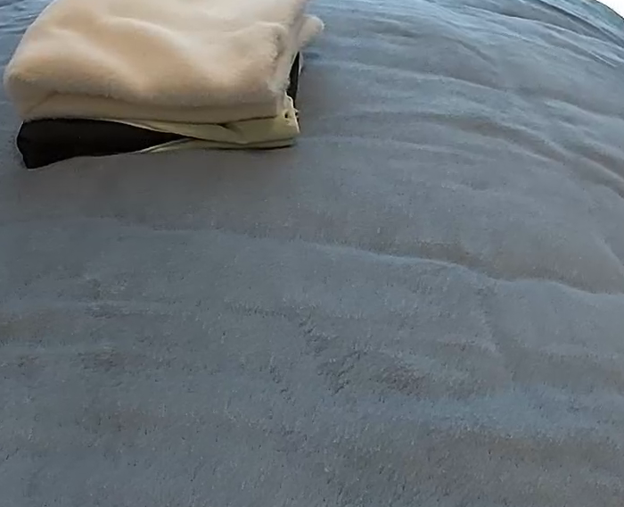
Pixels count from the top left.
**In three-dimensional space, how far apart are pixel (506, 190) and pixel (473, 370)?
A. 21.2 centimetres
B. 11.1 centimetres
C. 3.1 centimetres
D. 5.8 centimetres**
A. 21.2 centimetres

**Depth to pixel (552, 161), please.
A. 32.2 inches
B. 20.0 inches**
B. 20.0 inches

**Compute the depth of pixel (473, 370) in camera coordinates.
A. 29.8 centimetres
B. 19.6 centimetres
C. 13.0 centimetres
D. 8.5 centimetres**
A. 29.8 centimetres

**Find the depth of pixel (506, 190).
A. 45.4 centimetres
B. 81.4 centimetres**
A. 45.4 centimetres

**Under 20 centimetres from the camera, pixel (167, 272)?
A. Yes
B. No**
B. No

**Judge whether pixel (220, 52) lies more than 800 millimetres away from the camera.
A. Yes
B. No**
B. No

